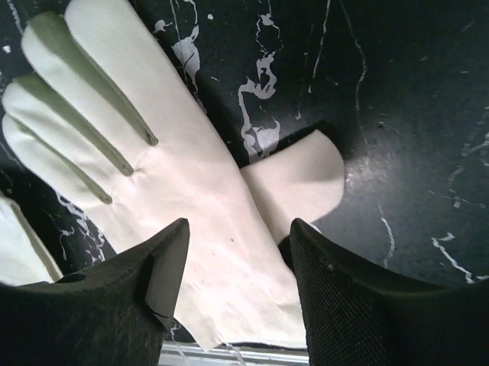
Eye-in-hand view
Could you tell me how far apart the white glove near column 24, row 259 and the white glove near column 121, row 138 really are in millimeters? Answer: ~188mm
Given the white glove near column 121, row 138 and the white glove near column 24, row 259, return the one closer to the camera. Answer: The white glove near column 121, row 138.
